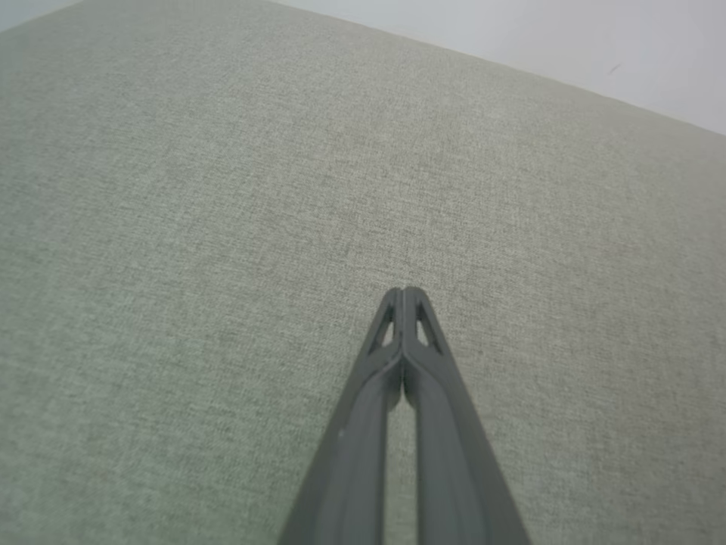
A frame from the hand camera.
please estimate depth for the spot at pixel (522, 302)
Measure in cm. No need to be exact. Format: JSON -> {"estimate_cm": 16}
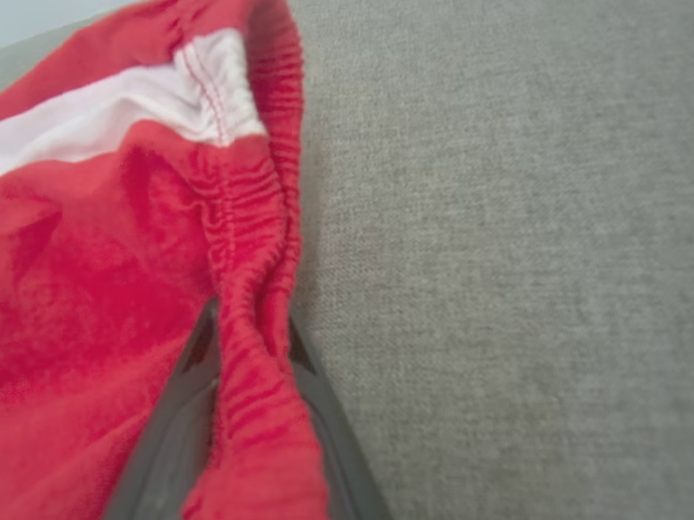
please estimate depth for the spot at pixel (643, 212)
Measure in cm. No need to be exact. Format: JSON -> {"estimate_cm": 10}
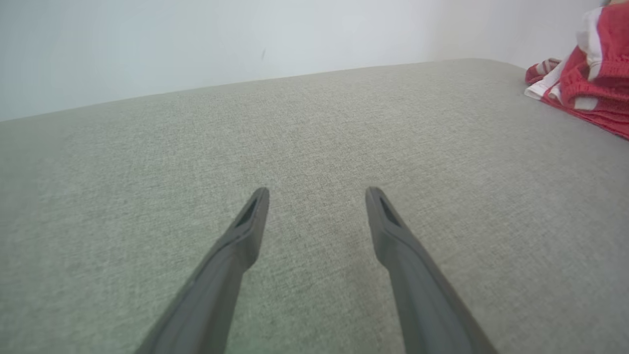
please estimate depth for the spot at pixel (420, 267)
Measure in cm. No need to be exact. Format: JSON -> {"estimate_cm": 7}
